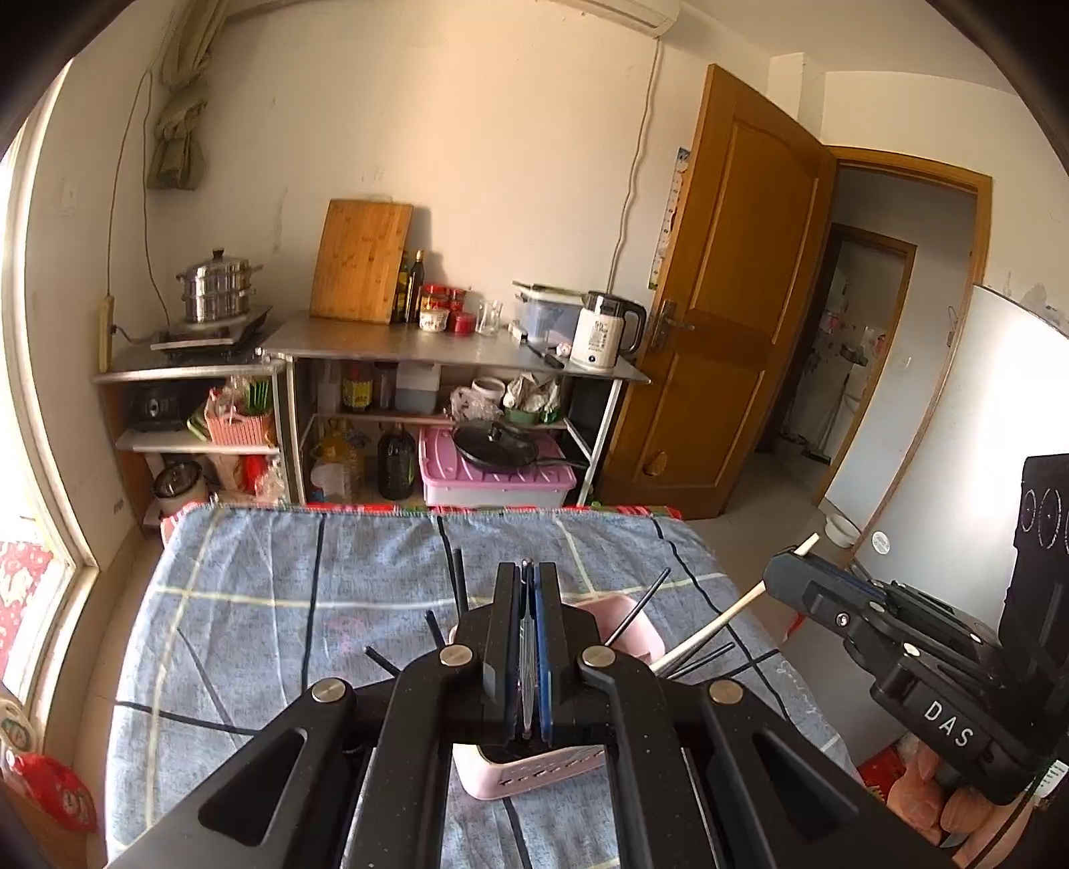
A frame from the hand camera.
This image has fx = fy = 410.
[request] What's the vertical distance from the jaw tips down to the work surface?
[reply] 27.2 centimetres
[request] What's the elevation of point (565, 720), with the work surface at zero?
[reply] 29.6 centimetres
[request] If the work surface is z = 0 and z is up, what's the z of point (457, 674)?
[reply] 29.2 centimetres
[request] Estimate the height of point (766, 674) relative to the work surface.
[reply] 0.0 centimetres
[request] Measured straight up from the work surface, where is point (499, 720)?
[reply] 29.3 centimetres
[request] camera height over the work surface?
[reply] 36.9 centimetres
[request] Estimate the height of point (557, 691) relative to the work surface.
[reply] 29.6 centimetres
